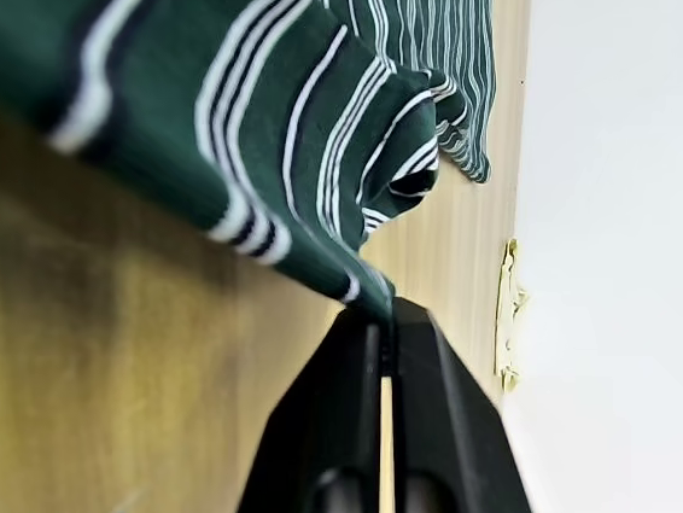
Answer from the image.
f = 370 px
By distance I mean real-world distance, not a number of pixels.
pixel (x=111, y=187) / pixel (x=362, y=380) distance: 6.4 cm
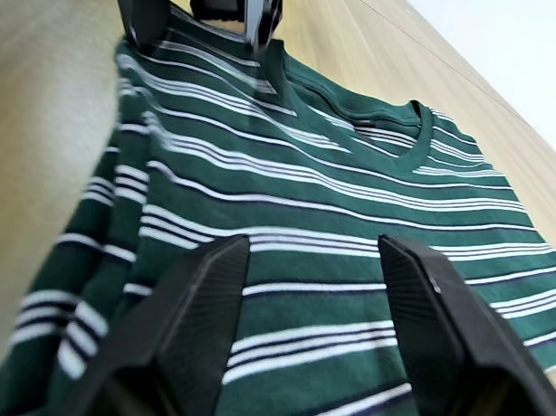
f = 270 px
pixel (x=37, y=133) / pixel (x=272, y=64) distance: 15.7 cm
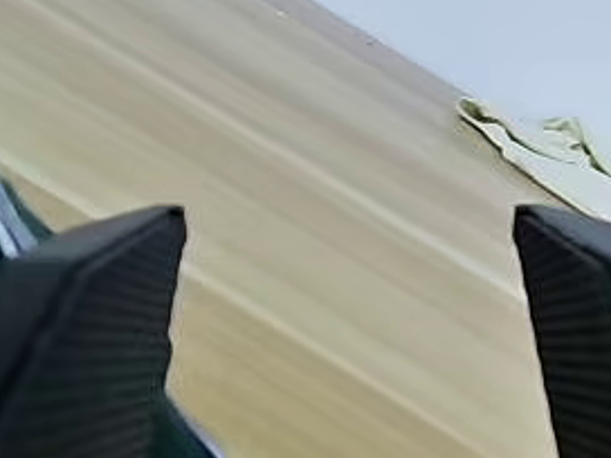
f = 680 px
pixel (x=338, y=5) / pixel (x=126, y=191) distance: 39.0 cm
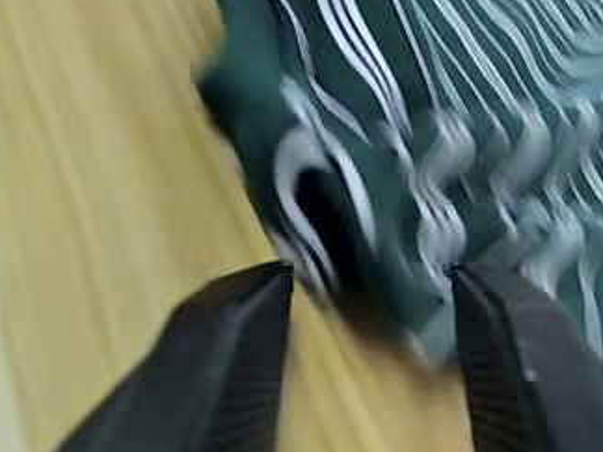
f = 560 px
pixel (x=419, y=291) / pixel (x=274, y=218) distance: 3.4 cm
